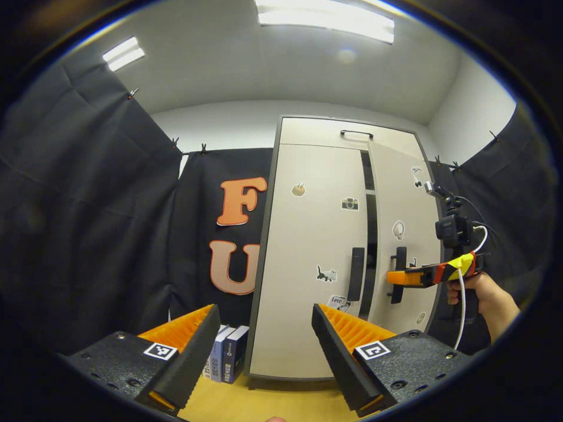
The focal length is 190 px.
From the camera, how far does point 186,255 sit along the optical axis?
0.914m

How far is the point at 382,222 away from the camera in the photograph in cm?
46.0

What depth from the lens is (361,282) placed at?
1.276ft

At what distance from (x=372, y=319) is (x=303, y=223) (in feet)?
1.127

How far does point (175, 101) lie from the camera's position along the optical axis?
2.036m

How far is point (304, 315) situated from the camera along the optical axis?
0.398m

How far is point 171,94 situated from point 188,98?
282 millimetres

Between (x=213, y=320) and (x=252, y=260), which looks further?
(x=252, y=260)

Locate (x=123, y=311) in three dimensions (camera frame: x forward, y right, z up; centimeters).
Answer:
(47.2, -65.5, -48.7)

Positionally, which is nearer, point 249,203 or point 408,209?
point 408,209

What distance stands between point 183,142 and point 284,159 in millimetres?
1983

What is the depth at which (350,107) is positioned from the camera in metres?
1.967

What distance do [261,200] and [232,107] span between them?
73.58 inches

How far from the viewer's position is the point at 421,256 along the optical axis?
40.9 centimetres

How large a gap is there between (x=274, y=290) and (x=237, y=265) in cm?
53.4

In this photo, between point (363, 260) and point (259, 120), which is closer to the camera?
point (363, 260)

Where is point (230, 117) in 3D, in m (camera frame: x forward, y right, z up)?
(2.001, -0.594, 1.311)

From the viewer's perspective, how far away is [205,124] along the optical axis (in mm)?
1999

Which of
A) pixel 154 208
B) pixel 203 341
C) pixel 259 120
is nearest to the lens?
pixel 203 341

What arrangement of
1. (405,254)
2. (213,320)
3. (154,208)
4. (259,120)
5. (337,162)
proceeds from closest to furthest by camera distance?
(213,320), (405,254), (337,162), (154,208), (259,120)

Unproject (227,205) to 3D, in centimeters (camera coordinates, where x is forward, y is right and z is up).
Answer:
(100.7, -29.2, 3.2)

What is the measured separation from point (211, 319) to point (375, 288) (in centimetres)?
42.1

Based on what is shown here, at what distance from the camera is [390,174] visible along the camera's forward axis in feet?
1.670
